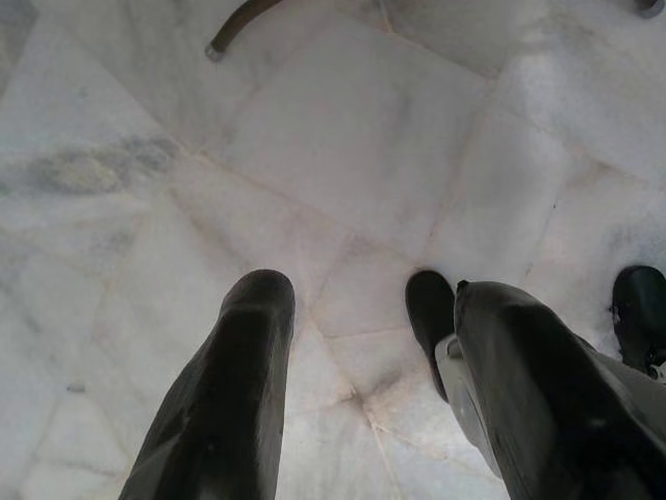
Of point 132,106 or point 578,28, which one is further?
point 132,106

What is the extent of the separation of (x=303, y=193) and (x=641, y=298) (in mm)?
509

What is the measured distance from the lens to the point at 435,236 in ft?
2.077

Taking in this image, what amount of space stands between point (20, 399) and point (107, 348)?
0.615ft

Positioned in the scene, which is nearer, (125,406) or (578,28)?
(578,28)

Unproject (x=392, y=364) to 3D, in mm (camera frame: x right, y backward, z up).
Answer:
(87, -638, -174)

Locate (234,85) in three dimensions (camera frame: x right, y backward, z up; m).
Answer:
(-0.162, -0.668, 0.263)

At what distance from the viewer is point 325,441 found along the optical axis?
25.63 inches

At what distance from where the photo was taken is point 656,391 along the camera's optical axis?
9.3 centimetres

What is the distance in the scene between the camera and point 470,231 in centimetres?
62.8

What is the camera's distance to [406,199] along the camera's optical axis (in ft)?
2.092

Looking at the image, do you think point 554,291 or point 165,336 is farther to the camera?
point 165,336

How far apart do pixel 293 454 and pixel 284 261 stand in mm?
304

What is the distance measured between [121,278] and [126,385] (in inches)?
7.04

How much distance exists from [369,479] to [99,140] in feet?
2.308

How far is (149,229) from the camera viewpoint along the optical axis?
0.685 metres

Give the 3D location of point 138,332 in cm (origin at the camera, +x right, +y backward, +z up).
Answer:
(-32.6, -68.9, -13.7)

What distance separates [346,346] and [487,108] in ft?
1.376

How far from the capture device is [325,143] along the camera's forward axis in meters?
0.652

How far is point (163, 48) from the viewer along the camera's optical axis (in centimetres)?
68.2

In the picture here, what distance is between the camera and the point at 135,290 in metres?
0.688
